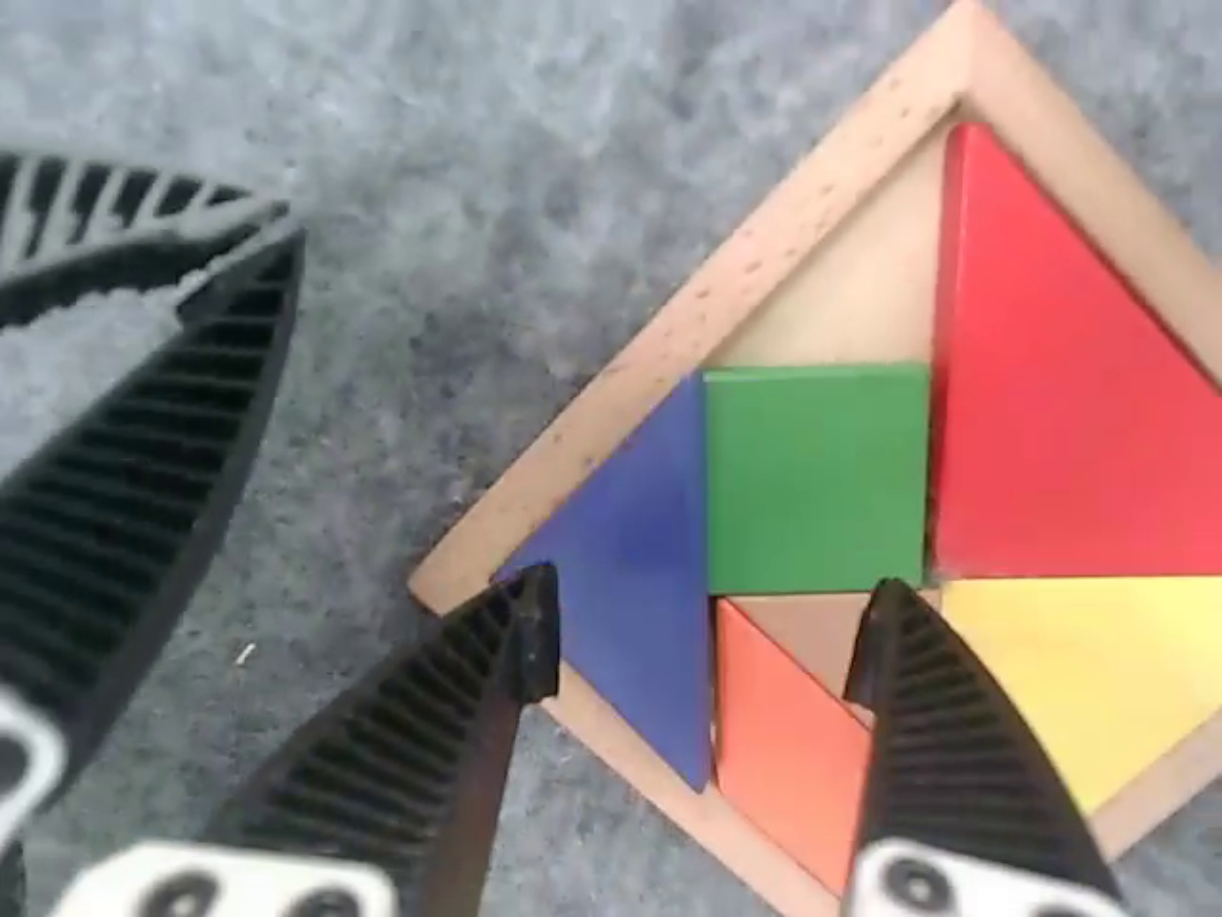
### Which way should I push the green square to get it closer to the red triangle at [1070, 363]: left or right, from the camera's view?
right

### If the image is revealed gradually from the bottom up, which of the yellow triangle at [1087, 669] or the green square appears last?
the green square

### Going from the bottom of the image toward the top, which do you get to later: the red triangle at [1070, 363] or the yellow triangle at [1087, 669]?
the red triangle

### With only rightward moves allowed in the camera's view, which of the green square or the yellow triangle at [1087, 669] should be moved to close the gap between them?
the green square

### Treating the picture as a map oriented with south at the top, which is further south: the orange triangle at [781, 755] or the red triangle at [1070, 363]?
the red triangle

